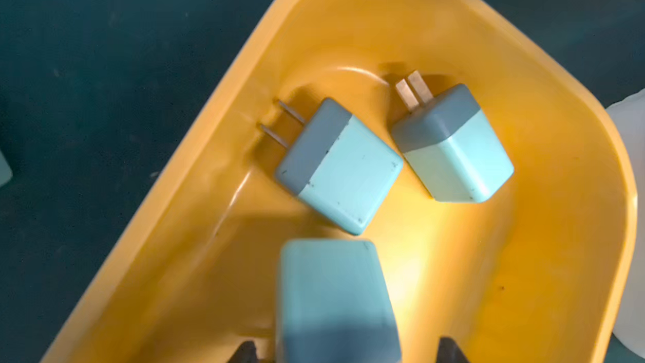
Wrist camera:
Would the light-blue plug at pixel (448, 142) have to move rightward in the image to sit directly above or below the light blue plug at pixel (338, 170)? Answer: No
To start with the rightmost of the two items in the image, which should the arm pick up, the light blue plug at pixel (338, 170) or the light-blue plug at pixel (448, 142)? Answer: The light-blue plug
